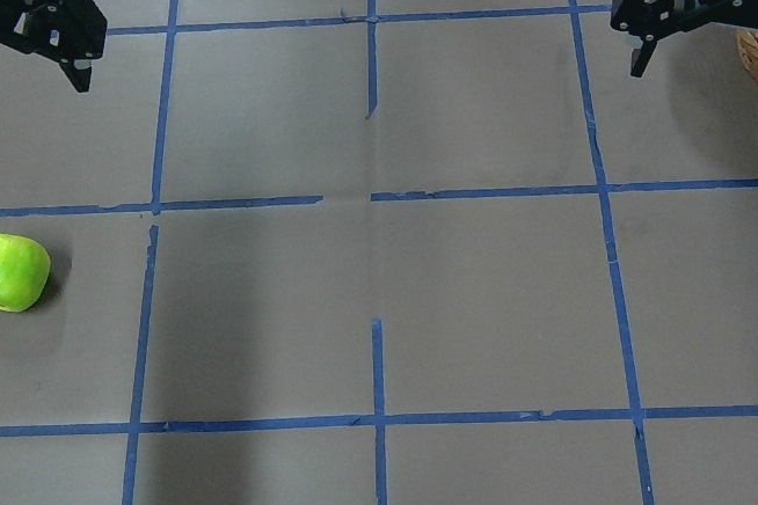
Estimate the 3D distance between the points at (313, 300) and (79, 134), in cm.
34.7
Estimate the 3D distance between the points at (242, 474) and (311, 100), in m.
0.421
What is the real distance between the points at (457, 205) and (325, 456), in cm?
29.5
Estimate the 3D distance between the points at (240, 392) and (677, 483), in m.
0.421
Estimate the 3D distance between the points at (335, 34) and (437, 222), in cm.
27.6
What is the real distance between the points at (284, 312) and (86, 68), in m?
0.375
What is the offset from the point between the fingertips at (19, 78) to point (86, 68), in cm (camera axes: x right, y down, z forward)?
5.5, -0.2, -2.5
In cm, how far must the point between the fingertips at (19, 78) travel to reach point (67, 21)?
10.5
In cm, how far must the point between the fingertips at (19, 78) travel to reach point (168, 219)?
34.6
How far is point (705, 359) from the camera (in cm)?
79.5
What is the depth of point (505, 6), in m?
0.980
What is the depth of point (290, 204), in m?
0.883
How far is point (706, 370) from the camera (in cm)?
79.2
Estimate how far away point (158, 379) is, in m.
0.814
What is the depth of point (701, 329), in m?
0.804
